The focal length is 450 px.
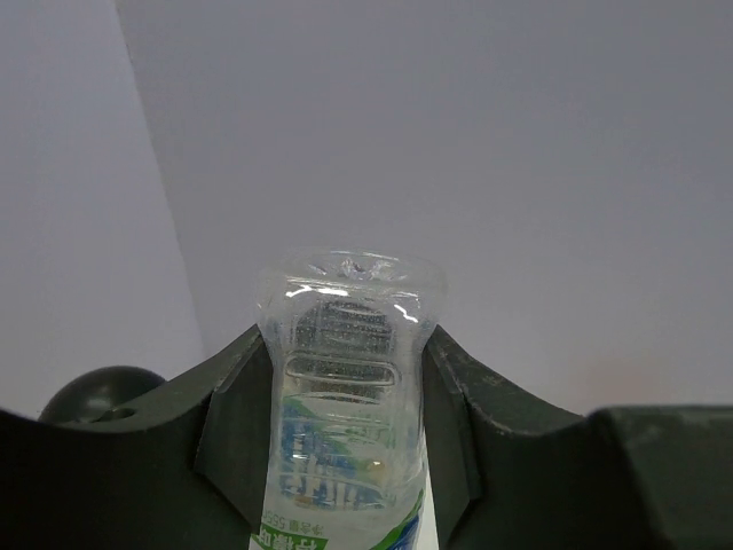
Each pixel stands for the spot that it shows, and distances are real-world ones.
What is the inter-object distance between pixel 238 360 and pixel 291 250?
0.54 metres

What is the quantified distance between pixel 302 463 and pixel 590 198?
1.682ft

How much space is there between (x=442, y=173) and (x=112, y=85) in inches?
15.62

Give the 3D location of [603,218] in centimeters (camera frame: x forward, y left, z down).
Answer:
(54.1, -28.3, -7.7)

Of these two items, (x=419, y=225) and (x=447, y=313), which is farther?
(x=447, y=313)

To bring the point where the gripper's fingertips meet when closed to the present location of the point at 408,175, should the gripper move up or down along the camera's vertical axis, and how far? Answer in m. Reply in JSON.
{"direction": "up", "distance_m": 0.147}

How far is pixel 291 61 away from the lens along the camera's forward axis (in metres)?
0.51

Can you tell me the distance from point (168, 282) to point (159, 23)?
0.33 meters

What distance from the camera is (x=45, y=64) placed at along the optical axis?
421 mm

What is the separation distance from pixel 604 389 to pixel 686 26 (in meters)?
0.47

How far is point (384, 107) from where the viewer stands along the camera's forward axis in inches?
20.44

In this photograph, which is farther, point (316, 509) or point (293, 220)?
point (293, 220)

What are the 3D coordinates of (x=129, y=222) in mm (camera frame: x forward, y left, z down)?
(558, 301, -74)

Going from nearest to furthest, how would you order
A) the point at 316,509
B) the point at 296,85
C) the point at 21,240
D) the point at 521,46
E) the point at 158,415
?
the point at 158,415 → the point at 316,509 → the point at 21,240 → the point at 521,46 → the point at 296,85

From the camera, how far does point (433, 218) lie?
0.58m

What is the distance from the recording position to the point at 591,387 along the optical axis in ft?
2.18

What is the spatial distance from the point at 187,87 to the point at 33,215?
235mm

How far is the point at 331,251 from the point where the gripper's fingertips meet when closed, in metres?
0.48

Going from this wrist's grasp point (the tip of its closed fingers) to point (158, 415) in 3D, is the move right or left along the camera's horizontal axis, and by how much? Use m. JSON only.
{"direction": "left", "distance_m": 0.029}

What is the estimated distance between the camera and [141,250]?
583 millimetres

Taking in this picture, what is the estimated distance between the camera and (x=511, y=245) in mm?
577

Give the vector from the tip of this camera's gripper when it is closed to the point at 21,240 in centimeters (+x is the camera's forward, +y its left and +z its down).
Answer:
(26.2, 31.8, -5.5)

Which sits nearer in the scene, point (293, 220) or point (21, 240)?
point (21, 240)

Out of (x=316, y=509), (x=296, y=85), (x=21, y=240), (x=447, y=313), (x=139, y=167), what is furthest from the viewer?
(x=447, y=313)

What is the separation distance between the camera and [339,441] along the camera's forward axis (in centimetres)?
13.5

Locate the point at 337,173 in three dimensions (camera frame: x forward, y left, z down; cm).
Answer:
(56.9, 4.1, -13.7)

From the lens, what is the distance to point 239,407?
0.09 meters
